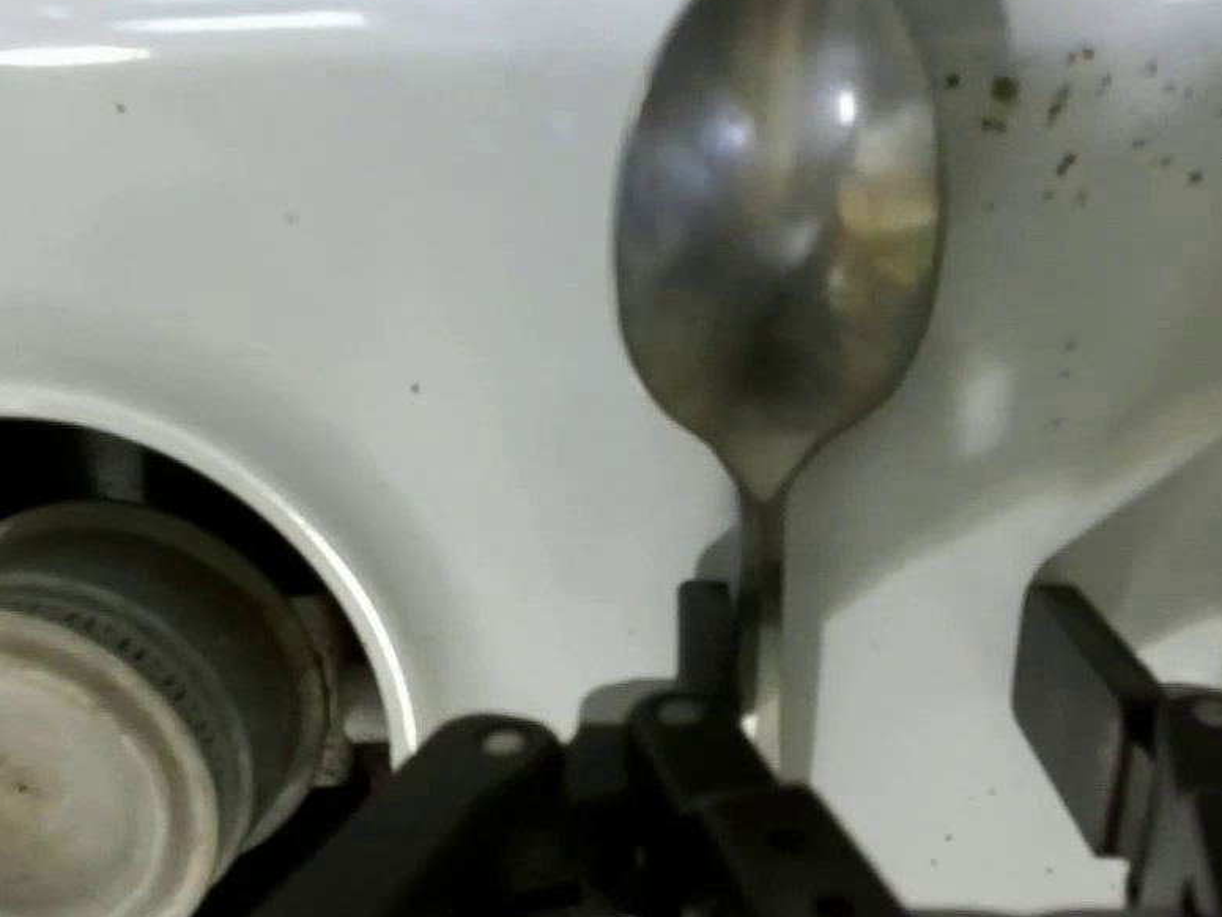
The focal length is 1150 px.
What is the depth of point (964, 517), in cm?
16.7
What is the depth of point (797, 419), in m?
0.152
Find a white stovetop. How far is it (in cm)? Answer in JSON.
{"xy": [174, 202], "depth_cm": 15.4}
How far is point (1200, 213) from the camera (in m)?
0.152
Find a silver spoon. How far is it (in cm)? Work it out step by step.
Location: (775, 226)
Edge pixels: (635, 364), (909, 364)
Apparent size = 909 - 635 = 274 px
True size ≈ 3.5 cm
Distance from the camera = focal length × true size / apparent size = 1150 × 3.5 / 274 = 14.7 cm
